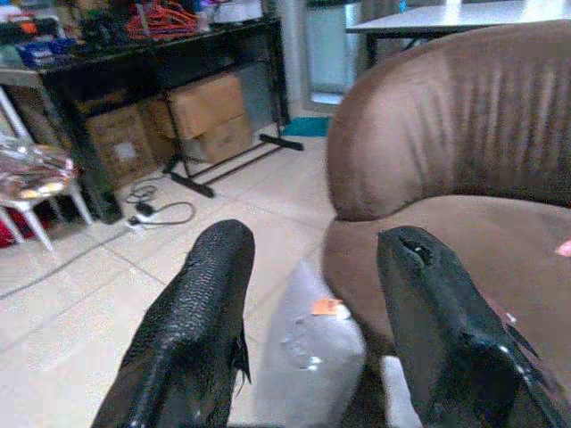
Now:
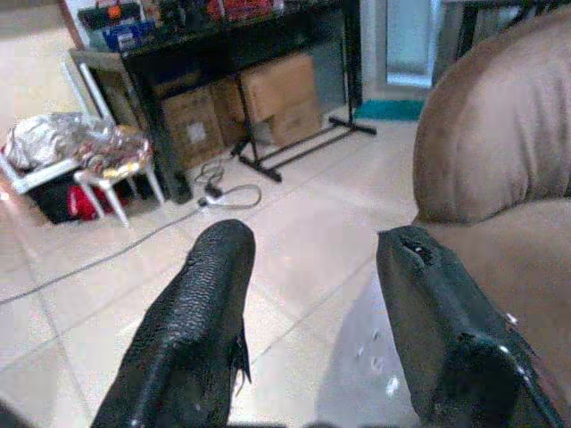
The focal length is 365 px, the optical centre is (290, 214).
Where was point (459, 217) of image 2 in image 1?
[368, 215]
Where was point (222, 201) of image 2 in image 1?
[154, 219]
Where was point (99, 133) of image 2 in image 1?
[15, 152]
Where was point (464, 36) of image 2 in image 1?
[367, 60]
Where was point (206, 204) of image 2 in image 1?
[138, 223]
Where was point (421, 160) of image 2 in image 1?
[331, 166]
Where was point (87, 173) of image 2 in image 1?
[2, 195]
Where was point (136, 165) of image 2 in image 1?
[59, 185]
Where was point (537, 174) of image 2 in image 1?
[427, 175]
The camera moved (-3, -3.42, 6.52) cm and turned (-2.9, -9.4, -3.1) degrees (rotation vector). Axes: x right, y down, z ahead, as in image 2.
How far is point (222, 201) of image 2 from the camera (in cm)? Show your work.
Same point in image 1: (154, 219)
Lens distortion: small
Without the rotation = (154, 219) rotated by (2.9, 9.4, 3.1) degrees = (219, 195)
Shift in y = 195 − 201 = -6 px, too small to triangulate
Estimated depth ≈ 169.6 cm
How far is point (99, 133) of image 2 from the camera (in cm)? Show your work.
Same point in image 1: (15, 152)
Lens distortion: small
Without the rotation = (15, 152) rotated by (2.9, 9.4, 3.1) degrees = (101, 128)
Shift in y = 128 − 133 = -5 px, too small to triangulate
Estimated depth ≈ 151.0 cm
